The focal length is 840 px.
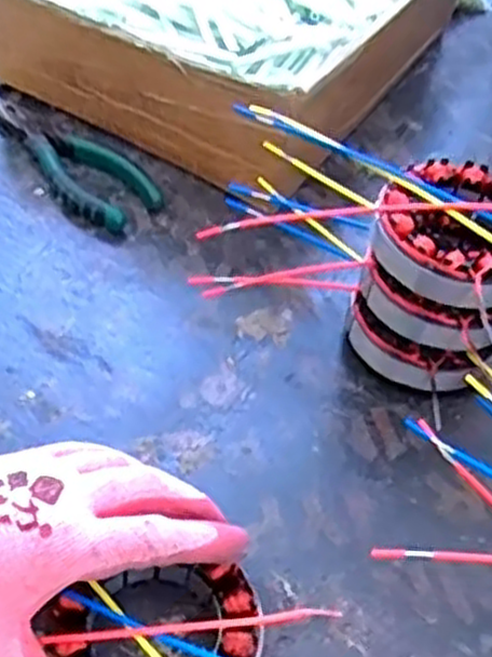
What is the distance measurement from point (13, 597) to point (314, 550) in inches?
6.11

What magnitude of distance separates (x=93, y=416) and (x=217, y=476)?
0.072 meters

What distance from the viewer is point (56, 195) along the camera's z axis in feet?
1.752

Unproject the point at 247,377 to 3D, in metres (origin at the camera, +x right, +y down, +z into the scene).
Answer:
(0.001, 0.028, 0.463)

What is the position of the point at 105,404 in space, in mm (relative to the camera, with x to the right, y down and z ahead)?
(-74, 40, 438)

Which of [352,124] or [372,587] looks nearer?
[372,587]

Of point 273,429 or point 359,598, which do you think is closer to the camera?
point 359,598

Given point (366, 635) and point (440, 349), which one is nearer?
point (366, 635)

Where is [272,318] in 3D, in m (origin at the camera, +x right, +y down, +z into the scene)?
(0.015, -0.006, 0.493)

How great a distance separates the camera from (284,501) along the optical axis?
414 mm

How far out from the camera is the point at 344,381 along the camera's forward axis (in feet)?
1.536

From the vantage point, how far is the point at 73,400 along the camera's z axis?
0.438 metres

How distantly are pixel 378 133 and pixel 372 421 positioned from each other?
268 millimetres

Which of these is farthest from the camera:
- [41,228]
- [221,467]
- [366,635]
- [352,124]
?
[352,124]

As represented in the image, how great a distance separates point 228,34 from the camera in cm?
52.4

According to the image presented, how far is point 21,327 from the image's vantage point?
46.3 centimetres

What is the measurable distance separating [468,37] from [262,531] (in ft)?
1.707

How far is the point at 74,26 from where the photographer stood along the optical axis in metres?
0.529

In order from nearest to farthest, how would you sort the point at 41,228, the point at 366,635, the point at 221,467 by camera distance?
the point at 366,635 → the point at 221,467 → the point at 41,228

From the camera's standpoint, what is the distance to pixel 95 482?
0.327 metres

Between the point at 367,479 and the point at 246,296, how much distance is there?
137 millimetres

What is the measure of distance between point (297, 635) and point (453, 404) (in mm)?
163

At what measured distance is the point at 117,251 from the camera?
513 mm
